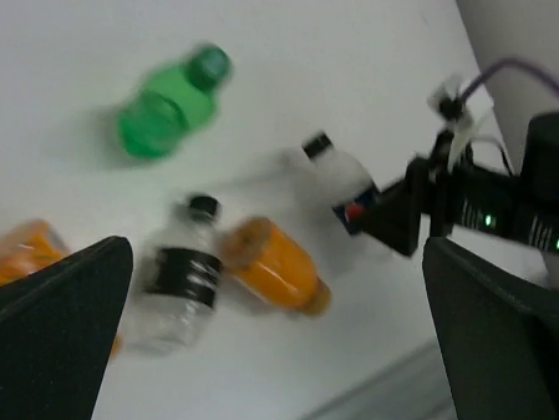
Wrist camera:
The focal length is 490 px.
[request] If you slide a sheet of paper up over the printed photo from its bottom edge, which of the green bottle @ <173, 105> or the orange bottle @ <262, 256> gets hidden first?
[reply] the orange bottle
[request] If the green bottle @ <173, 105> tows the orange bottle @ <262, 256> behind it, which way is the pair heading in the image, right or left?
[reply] left
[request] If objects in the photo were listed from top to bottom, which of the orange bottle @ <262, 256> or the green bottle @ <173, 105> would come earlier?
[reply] the green bottle
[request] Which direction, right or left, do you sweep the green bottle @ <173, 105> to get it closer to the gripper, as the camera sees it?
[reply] right
